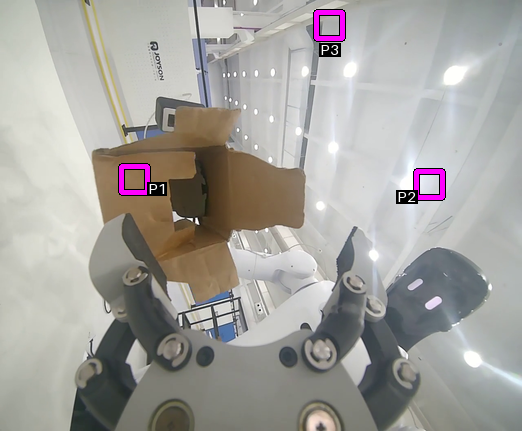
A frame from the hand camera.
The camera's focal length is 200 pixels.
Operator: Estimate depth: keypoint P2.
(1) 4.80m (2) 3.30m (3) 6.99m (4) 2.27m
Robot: 2
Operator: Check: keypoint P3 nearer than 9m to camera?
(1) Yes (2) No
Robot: 1
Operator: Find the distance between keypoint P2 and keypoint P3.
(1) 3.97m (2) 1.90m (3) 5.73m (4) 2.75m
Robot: 1
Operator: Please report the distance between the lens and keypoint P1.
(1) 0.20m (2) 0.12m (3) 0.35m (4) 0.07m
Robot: 2
